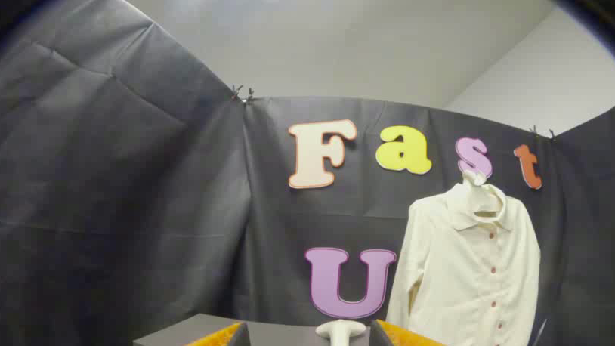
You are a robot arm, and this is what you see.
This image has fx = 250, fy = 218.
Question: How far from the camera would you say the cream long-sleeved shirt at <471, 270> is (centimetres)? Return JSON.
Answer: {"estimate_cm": 43.0}

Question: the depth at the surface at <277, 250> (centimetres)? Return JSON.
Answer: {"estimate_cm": 82.8}

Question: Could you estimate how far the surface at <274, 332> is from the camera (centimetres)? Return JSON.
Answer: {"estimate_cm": 43.8}

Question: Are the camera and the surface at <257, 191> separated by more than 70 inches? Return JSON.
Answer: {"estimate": false}

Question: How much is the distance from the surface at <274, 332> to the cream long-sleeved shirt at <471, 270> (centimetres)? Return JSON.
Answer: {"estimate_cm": 48.5}

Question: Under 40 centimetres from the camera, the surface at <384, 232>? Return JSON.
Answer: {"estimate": false}

